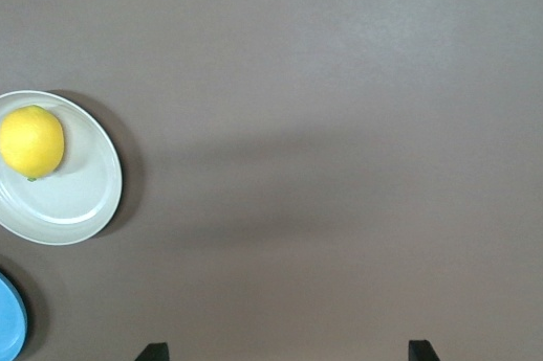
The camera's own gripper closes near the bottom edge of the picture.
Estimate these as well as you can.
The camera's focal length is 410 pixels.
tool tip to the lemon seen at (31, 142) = 445 millimetres
